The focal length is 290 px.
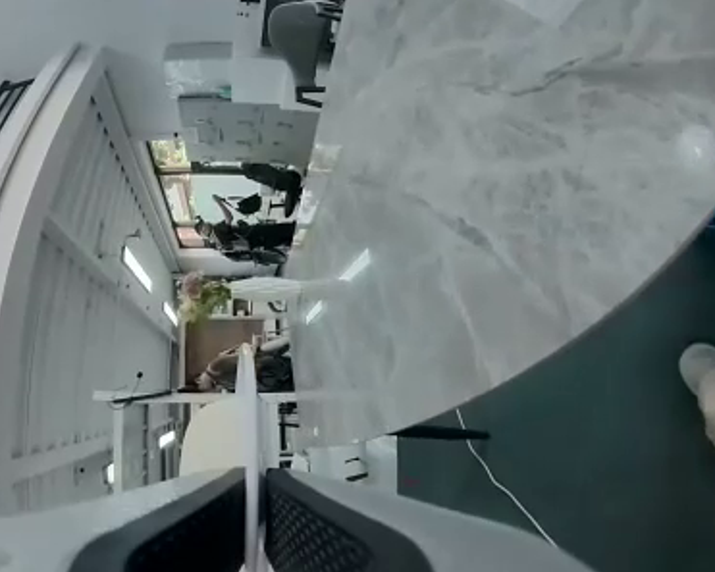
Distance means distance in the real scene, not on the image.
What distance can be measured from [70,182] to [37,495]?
301.1 centimetres

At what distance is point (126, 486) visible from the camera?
0.992 meters

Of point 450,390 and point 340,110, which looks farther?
point 340,110

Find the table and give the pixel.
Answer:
(534,130)

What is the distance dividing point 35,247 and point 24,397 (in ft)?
3.917

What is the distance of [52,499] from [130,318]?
2.764 m

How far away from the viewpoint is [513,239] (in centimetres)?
22.9

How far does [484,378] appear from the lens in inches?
9.50

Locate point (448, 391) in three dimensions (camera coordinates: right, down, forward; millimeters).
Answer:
(92, 99, 280)

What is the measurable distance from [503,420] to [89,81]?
12.647 ft

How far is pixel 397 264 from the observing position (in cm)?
38.4

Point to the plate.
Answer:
(251,388)

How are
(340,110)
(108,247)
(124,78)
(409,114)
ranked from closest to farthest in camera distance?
1. (409,114)
2. (340,110)
3. (124,78)
4. (108,247)

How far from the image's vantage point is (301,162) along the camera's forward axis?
3668mm

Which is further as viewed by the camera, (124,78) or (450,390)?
(124,78)

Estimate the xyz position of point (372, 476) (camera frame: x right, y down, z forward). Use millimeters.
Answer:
(200, 1471, 2051)

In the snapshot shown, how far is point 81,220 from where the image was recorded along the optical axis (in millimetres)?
2170

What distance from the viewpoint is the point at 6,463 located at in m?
0.672

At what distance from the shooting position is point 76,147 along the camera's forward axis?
197.9 centimetres
